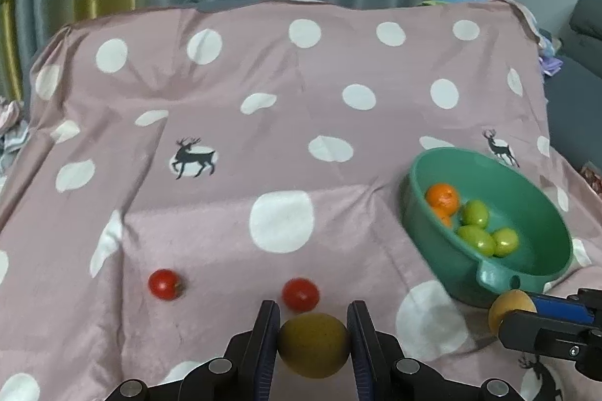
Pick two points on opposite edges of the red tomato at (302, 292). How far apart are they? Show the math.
Actual size ≈ 2.8 cm
Edge pixels: (288, 307), (312, 282)
Size in the image = √((312 − 288)² + (307 − 282)²) = 35 px
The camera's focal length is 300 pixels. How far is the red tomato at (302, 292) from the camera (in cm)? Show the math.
Depth = focal length × actual size ÷ size in the image = 300 × 2.8 ÷ 35 = 24.0 cm
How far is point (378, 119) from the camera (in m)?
0.522
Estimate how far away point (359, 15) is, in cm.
54.4
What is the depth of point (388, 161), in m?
0.433
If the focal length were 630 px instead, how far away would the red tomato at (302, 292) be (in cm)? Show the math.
Depth = focal length × actual size ÷ size in the image = 630 × 2.8 ÷ 35 = 50.4 cm
